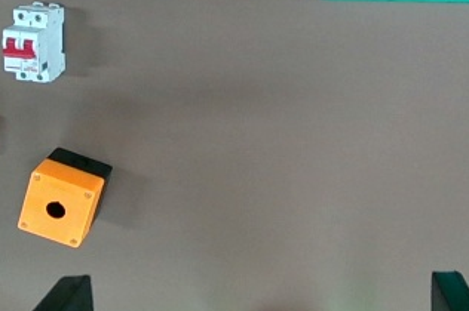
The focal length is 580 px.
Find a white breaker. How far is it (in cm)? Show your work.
Location: (34, 57)
Edges: (33, 3), (33, 80)
Apparent size = 80 - 3 = 77 px
Real size ≈ 8.2 cm
Depth = focal length · real size / apparent size = 580 · 8.2 / 77 = 61.8 cm
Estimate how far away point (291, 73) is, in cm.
64.3
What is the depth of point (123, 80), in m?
0.652
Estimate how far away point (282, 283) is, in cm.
72.7
